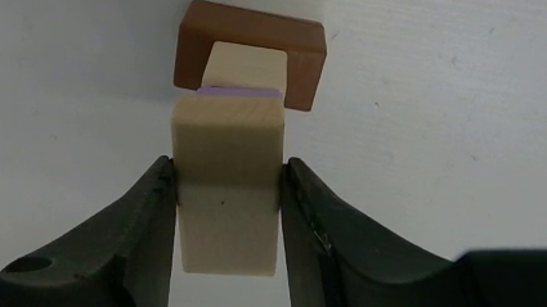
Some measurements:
**Using a heat-style depth colormap where near is light and far is dark, would the light tan block at (227, 174) or the dark brown block at (255, 25) be the lighter patch? Pick the light tan block at (227, 174) or the dark brown block at (255, 25).
A) the light tan block
B) the dark brown block**
A

**At a constant speed, which of the dark brown block at (255, 25) or the light tan block at (227, 174) would the camera reach later if heading straight for it?
A) the dark brown block
B) the light tan block**
A

